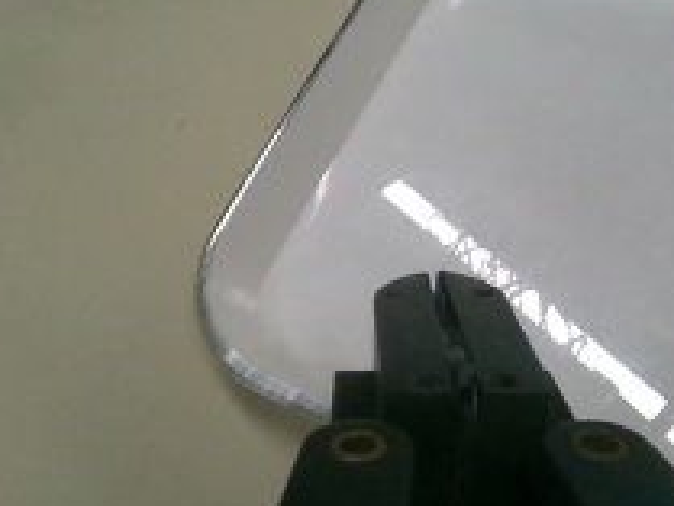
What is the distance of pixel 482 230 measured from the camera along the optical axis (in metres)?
0.17

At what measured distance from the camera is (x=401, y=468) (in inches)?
2.57

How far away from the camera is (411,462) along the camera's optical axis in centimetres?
6.6

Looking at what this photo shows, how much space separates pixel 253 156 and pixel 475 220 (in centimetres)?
6.8

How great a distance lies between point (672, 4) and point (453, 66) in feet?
0.20

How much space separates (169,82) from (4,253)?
7.1cm

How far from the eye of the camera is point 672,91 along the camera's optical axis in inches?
6.80

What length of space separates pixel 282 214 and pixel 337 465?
0.417 ft

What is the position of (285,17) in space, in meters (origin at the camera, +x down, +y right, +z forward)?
(-0.073, -0.016, 0.225)

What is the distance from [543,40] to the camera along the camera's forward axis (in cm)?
19.2

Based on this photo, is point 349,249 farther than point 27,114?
No

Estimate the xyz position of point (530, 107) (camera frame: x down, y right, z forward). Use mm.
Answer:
(-38, 51, 183)

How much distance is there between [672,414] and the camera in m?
0.14

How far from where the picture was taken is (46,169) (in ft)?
0.73

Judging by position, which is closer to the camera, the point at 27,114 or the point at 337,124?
the point at 337,124

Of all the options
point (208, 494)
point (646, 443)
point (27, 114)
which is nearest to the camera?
point (646, 443)

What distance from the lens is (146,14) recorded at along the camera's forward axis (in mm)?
243

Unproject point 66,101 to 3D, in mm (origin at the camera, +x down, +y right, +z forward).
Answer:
(-49, -87, 234)

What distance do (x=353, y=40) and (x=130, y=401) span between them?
120 mm

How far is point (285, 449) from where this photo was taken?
15.9 centimetres

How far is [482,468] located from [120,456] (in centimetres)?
12.0

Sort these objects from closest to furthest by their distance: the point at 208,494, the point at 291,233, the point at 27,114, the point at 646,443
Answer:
1. the point at 646,443
2. the point at 208,494
3. the point at 291,233
4. the point at 27,114

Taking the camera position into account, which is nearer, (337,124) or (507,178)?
(507,178)
